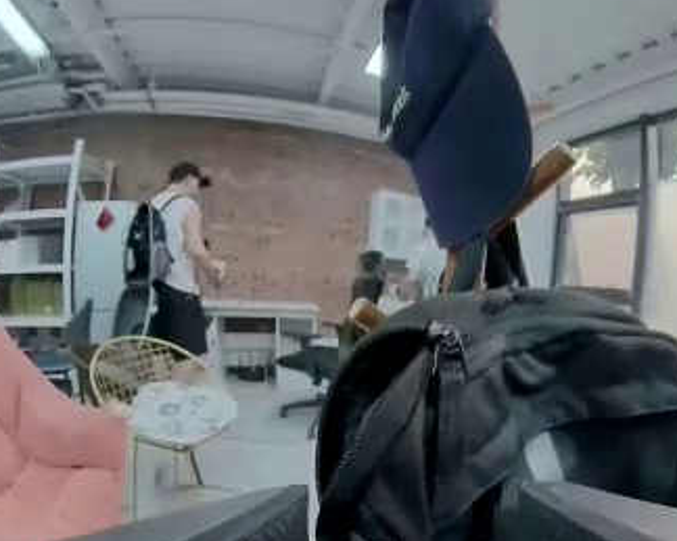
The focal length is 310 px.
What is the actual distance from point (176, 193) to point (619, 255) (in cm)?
327.4

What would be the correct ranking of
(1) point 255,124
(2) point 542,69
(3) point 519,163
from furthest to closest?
(1) point 255,124, (2) point 542,69, (3) point 519,163

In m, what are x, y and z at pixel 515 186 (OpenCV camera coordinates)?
(0.104, -0.055, 0.175)

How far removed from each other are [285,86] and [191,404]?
301.0 centimetres

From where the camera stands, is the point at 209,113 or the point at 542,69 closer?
the point at 542,69

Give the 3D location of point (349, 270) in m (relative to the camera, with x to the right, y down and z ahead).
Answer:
(0.117, -0.003, 3.364)

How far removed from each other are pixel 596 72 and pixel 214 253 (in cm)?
367.3

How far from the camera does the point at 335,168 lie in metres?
3.351

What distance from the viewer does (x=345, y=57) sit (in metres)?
2.338

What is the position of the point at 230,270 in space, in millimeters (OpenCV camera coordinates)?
(-1038, -16, 3113)

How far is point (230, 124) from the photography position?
3122 millimetres

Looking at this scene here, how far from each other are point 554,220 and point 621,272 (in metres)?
0.854

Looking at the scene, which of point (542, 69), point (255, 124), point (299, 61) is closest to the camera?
point (542, 69)

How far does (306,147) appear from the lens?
328.7cm

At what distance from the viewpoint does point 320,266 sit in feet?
10.838

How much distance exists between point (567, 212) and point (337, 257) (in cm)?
233.6

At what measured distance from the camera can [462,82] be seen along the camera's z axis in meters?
0.178

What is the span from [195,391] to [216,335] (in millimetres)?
1429

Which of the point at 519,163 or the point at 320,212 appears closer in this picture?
the point at 519,163

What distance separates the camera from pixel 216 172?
10.156 feet

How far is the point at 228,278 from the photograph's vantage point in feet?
10.185

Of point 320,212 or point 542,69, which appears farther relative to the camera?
point 320,212

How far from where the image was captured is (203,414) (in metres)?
1.071
